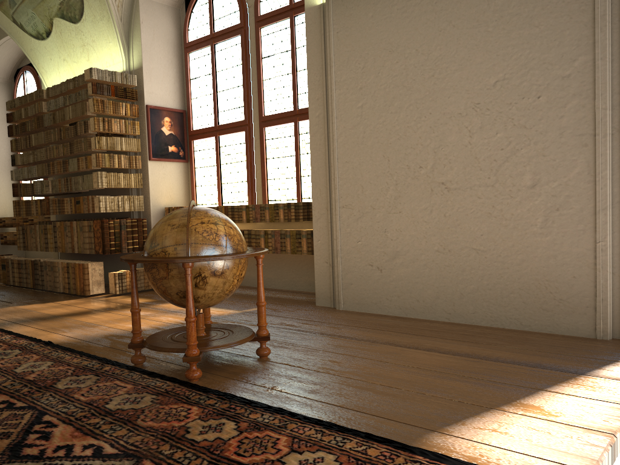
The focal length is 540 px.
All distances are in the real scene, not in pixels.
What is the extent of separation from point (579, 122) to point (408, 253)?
2.25m

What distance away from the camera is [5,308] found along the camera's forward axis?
8.17 m

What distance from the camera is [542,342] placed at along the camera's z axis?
5.02m

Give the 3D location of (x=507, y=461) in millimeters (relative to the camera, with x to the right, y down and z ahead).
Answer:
(1006, 1111, 2731)

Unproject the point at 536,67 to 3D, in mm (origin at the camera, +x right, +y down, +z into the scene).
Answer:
(2219, -1720, 5254)

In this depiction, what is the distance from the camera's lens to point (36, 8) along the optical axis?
10481 mm

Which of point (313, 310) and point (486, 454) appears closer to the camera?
point (486, 454)

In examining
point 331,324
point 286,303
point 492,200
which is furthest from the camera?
point 286,303

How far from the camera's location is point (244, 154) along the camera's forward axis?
370 inches

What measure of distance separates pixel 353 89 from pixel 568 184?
280 centimetres

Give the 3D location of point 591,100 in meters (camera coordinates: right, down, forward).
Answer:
(2.60, -1.32, 4.97)

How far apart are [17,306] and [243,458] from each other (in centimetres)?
690

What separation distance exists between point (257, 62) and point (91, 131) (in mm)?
3037

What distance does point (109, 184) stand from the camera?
9.19 m

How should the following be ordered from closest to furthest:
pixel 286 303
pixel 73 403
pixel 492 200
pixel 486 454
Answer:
pixel 486 454 → pixel 73 403 → pixel 492 200 → pixel 286 303

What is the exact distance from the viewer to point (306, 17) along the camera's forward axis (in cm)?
716

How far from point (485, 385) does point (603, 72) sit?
10.2 feet

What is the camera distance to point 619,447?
3.04 m

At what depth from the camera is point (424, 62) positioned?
6015 mm

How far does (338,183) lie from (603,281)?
10.7 feet

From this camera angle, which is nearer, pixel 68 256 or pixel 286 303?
pixel 286 303

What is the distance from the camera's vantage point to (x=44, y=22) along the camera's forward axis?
1067cm

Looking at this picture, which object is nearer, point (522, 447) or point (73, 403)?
point (522, 447)
